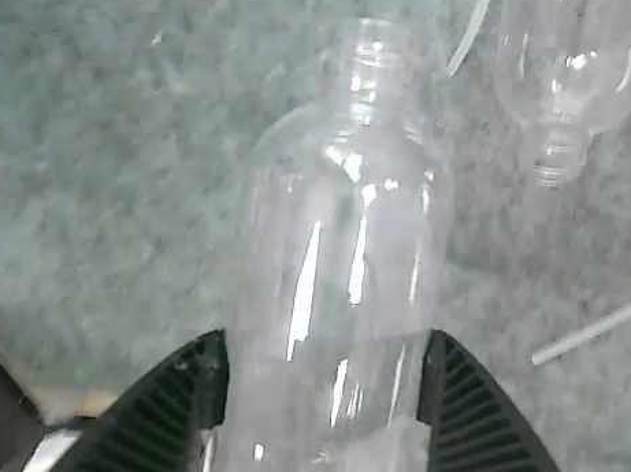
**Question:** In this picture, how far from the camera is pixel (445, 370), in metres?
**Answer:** 0.123

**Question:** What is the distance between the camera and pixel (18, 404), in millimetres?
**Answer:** 251

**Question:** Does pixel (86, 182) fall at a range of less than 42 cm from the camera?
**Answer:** Yep.

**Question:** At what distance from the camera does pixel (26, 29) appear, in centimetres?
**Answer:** 19.5

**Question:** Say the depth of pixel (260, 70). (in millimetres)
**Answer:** 199

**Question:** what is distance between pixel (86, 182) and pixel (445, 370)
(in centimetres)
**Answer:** 14.5

